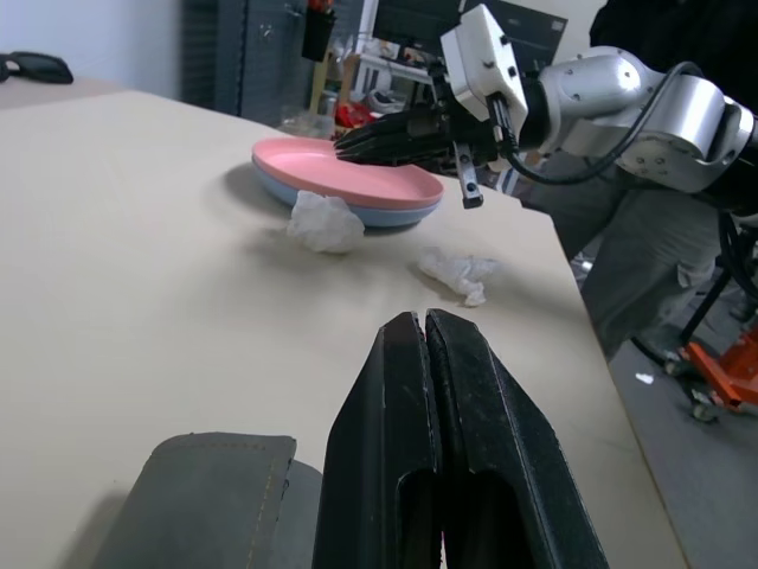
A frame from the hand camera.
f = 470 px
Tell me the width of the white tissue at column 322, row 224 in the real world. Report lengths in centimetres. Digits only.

5.7

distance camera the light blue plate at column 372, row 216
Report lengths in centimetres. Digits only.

40.9

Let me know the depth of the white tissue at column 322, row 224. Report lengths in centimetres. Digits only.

35.6

